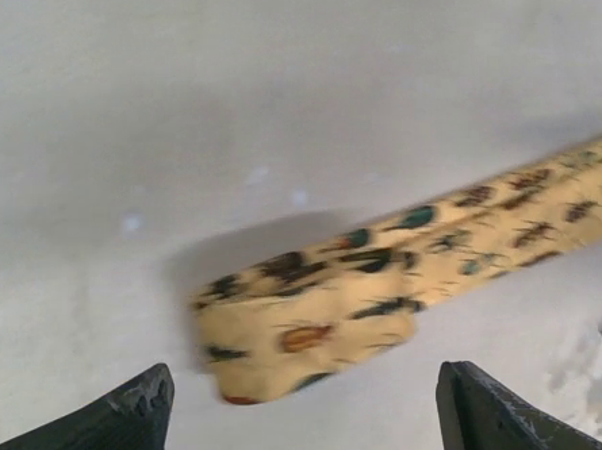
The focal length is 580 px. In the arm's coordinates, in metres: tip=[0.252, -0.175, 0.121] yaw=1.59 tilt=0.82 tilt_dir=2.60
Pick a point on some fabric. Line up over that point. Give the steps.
Fabric: pixel (296, 318)
Where the gripper would land: (222, 315)
Offset right in the image ≈ 0.025 m
Offset up in the image ≈ -0.001 m
Image right, in the arm's axes = (cos(yaw), sin(yaw)) = (cos(1.59), sin(1.59)) = (-0.019, 1.000)
Image up, in the arm's axes = (-sin(yaw), cos(yaw)) = (-1.000, -0.019)
Move = offset right × image right + offset up × image up = 0.025 × (-0.019, 1.000) + (-0.001) × (-1.000, -0.019) = (0.001, 0.025) m
Target = tip + move = (0.252, -0.175) + (0.001, 0.025) = (0.253, -0.150) m
Distance to move = √(0.001² + 0.025²) = 0.025 m
Lined up already (within 0.02 m)? 0.025 ≥ 0.02, so no
